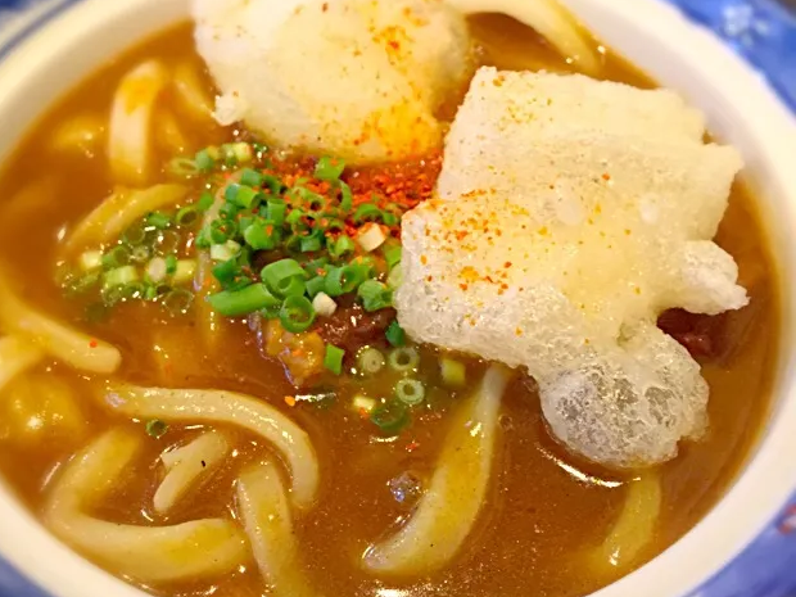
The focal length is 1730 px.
distance camera the thick white noodle seen at (231, 415)
In inches, please. Return JSON.
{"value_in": 14.2}
Which one is less deep in the scene, the spot at pixel (113, 248) or the spot at pixel (672, 425)? Return JSON.
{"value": "spot at pixel (672, 425)"}
Please determine how far apart the thick white noodle seen at (231, 415) and the white fried batter piece seen at (578, 253) are. In inches, please. Return JSON.
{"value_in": 3.1}
How far does the camera sit from the white fried batter piece seen at (578, 253)? In inches, please. Return JSON.
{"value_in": 13.7}
Could you estimate how far the spot at pixel (12, 8) is from the camera? In inches, please. Return JSON.
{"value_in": 16.3}
How far back from the lens is the spot at pixel (587, 104)? In inches, please. Return JSON.
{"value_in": 14.6}
